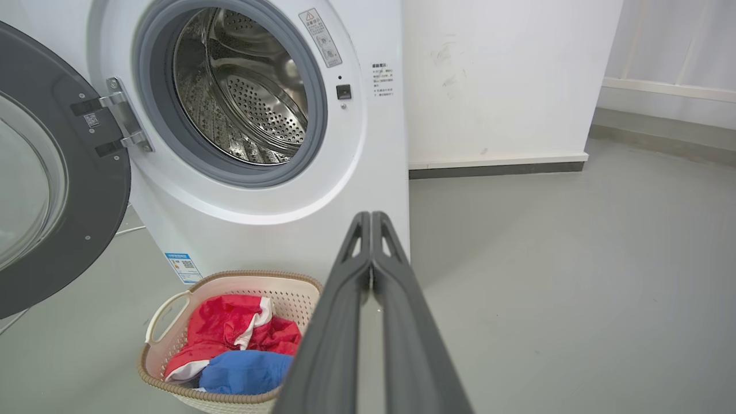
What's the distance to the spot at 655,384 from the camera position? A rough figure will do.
Estimated at 47 cm.
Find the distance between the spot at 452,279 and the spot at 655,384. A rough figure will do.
41 cm
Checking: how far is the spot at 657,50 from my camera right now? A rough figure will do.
Estimated at 115 cm.
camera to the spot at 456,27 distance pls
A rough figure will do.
Its depth is about 88 cm.
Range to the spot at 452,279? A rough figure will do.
About 73 cm.
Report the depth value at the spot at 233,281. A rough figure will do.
The depth is 61 cm.
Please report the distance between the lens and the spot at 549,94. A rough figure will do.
Somewhere near 95 cm.
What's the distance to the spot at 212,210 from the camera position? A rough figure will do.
Approximately 61 cm.
